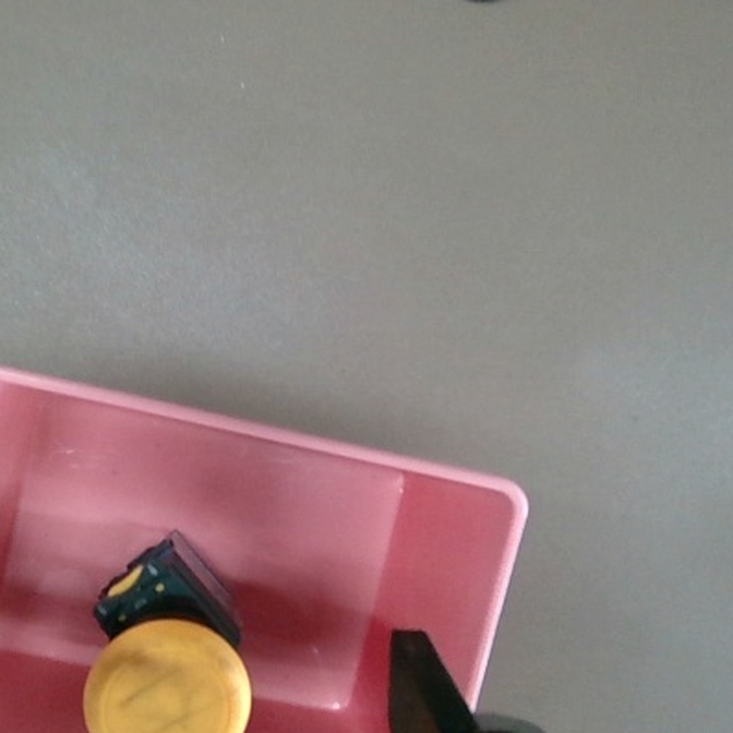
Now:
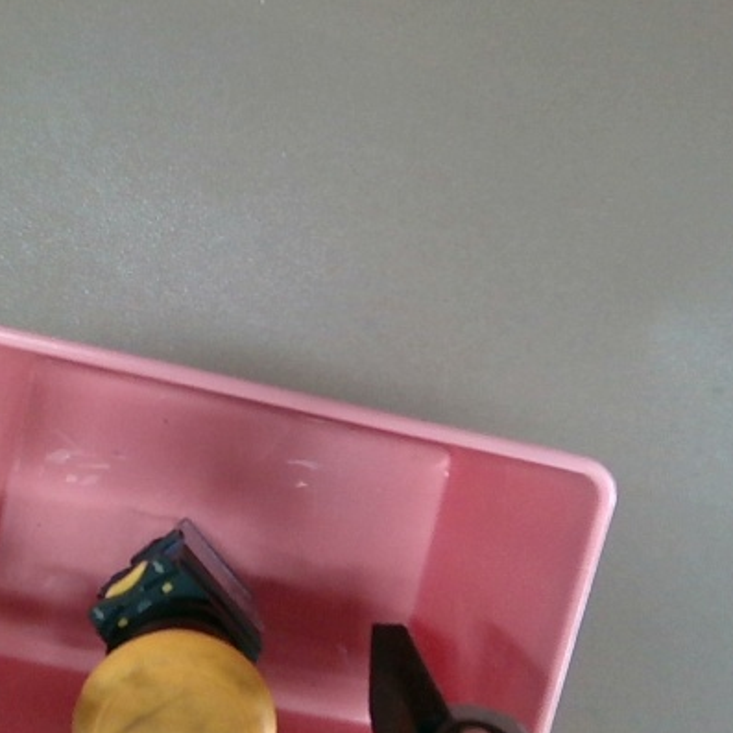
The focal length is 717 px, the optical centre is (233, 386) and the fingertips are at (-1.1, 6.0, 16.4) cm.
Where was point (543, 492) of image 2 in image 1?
[473, 507]
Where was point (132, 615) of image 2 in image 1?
[129, 611]
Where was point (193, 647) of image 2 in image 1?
[182, 633]
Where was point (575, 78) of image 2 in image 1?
[510, 152]
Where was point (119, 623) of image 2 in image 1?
[119, 618]
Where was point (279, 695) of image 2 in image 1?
[256, 680]
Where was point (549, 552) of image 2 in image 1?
[477, 557]
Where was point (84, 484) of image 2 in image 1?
[86, 498]
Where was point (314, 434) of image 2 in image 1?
[287, 459]
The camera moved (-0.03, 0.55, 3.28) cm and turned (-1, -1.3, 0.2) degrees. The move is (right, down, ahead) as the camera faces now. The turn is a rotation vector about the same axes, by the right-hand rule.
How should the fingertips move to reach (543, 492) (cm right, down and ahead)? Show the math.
In image 1: (473, 507)
Lens distortion: small
With the camera's turn undone = (473, 507) rotated by (1, 1.3, -0.2) degrees = (491, 494)
Disparity in x = 491 − 543 = -52 px
Pixels from centre = 491 − 233 = 258 px
Depth = (focal length × move right − pixels from centre × move ahead) / disparity = (717 × (-0.03) − 258 × 3.28) / (-52) = (-21.51 − 846.24) / (-52) = -867.75 / (-52) = 16.7 cm
Right of the camera = (x − centre x) × depth / focal length = (543 − 233) × 16.7 / 717 = 7.2 cm
Down from the camera = (y − centre y) × depth / focal length = (492 − 386) × 16.7 / 717 = 2.5 cm
From the fingertips = (right, down, depth) − fingertips = (7.2, 2.5, 16.7) − (-1.1, 6.0, 16.4) = (8.3, -3.5, 0.3) cm
Between the fingers? no
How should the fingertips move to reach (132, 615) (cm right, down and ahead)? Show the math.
In image 1: (129, 611)
Lens distortion: small
With the camera's turn undone = (129, 611) rotated by (1, 1.3, -0.2) degrees = (147, 597)
Disparity in y = 597 − 615 = -18 px
Pixels from centre = 597 − 386 = 211 px
Depth = (focal length × move down − pixels from centre × move ahead) / disparity = (717 × 0.55 − 211 × 3.28) / (-18) = (394.35 − 692.08) / (-18) = -297.73 / (-18) = 16.5 cm
Right of the camera = (x − centre x) × depth / focal length = (132 − 233) × 16.5 / 717 = -2.3 cm
Down from the camera = (y − centre y) × depth / focal length = (615 − 386) × 16.5 / 717 = 5.3 cm
From the fingertips = (right, down, depth) − fingertips = (-2.3, 5.3, 16.5) − (-1.1, 6.0, 16.4) = (-1.2, -0.7, 0.1) cm
Between the fingers? yes
